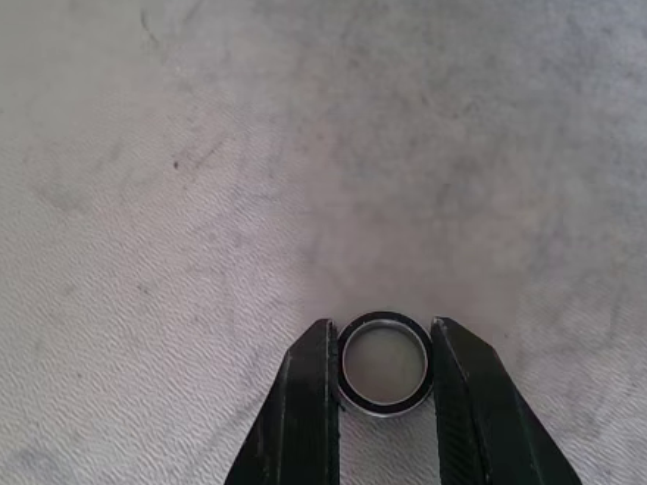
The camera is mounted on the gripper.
<question>Please compute the straight-line distance between point (338,247) and point (360,31). Use m. Round it. Answer in JSON.</question>
<answer>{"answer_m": 0.06}</answer>
<question>Please give distance of point (560,55) from point (624,150). Use m. Round it. Answer in JSON.</question>
<answer>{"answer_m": 0.03}</answer>
<question>Relative to the camera, is point (408,329) nearer than point (506,119)? Answer in JSON.</question>
<answer>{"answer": true}</answer>
<question>Tell me how far into the scene point (560,55) sits, measured from the camera. Use m. Round it. Answer in JSON.</question>
<answer>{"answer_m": 0.14}</answer>
<question>i need the depth for point (624,150)
Use m. Round it. Answer in JSON.</question>
<answer>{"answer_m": 0.13}</answer>
<question>How far does the camera sit from point (338,247) in m? Round it. Answer in JSON.</question>
<answer>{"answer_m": 0.12}</answer>
<question>Which of point (360,31) and point (274,297) is at the front, depth-wise? Answer in JSON.</question>
<answer>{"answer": "point (274,297)"}</answer>
